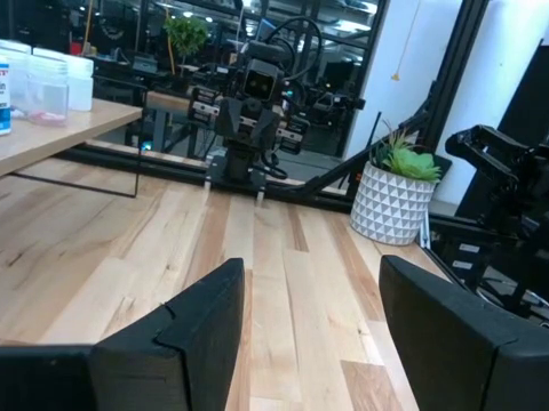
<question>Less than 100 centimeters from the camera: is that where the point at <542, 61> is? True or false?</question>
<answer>false</answer>
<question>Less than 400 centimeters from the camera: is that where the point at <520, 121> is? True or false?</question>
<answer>true</answer>
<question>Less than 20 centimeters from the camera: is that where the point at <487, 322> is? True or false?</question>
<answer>true</answer>
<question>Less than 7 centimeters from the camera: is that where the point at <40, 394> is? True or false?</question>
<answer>true</answer>
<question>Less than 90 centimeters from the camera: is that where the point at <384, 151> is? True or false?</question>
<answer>true</answer>
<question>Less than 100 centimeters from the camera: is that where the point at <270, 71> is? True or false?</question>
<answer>true</answer>
